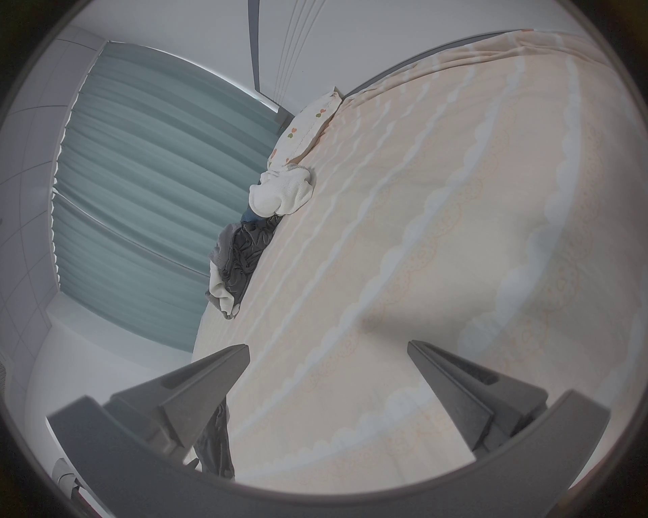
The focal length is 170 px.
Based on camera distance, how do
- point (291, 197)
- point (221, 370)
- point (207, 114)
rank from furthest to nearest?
point (207, 114), point (291, 197), point (221, 370)

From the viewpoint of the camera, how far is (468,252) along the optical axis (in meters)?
0.086

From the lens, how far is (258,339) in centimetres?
27.0

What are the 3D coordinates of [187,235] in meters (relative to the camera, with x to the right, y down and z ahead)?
(-1.303, -0.223, 1.405)

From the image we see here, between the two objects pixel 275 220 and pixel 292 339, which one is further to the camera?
pixel 275 220

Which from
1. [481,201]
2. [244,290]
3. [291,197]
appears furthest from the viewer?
[244,290]

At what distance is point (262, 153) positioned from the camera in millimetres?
1298

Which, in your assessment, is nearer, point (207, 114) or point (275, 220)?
point (275, 220)

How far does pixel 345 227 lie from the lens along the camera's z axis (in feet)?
0.668

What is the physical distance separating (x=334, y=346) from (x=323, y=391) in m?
0.041

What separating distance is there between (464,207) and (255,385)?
32.2 cm

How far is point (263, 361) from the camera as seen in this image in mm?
229

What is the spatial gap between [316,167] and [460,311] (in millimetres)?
425

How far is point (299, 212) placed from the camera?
14.07 inches

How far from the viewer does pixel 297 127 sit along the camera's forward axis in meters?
0.549

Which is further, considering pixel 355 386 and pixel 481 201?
pixel 355 386

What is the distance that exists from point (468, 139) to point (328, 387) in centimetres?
24.3

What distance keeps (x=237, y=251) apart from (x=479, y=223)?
0.492 m

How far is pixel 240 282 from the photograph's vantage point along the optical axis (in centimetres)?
44.7

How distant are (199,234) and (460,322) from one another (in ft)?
6.160

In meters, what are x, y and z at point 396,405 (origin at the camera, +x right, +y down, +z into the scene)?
(0.044, 0.088, 0.082)

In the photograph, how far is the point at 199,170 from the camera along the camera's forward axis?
3.872 feet

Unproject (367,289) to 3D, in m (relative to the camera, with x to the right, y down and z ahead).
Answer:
(0.035, 0.024, 0.140)
